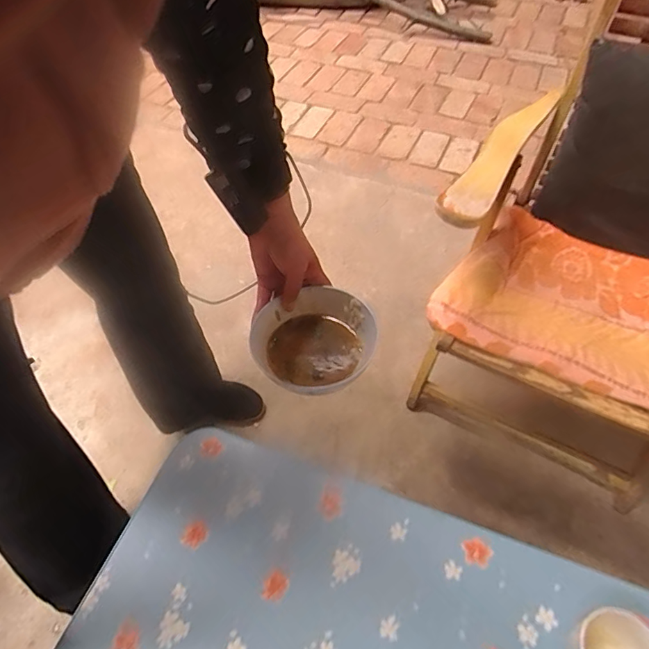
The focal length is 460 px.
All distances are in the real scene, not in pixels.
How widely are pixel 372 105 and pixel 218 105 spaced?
175.0 cm

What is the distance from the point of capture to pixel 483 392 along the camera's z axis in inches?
48.89

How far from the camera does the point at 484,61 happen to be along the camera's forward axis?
211.0 centimetres

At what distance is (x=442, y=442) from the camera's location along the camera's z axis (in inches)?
41.86

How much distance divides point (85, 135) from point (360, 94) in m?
2.040

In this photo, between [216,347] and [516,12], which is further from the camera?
[516,12]

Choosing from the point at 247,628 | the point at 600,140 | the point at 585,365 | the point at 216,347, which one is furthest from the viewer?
the point at 216,347

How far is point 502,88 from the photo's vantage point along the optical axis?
78.07 inches

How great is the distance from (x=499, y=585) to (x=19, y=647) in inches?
36.30

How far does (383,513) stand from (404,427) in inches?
23.73

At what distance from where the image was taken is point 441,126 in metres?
1.862

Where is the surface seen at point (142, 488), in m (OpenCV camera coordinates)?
(-0.425, 0.381, 1.041)

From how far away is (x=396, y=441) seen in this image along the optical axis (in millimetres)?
1074

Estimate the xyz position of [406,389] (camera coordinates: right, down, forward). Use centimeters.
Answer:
(20.7, 16.5, 115.3)

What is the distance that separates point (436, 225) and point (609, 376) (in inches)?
32.90

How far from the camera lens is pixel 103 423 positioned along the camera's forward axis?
1107 mm

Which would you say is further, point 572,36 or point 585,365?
point 572,36

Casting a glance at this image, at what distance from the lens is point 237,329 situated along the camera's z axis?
1313 mm

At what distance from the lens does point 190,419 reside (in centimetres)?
93.4

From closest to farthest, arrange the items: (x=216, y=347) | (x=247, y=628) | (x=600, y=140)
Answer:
(x=247, y=628) < (x=600, y=140) < (x=216, y=347)

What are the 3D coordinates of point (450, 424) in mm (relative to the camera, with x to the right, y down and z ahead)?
(299, 239, 1086)

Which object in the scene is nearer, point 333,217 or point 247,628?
point 247,628

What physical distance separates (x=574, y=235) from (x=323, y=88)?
4.970 feet
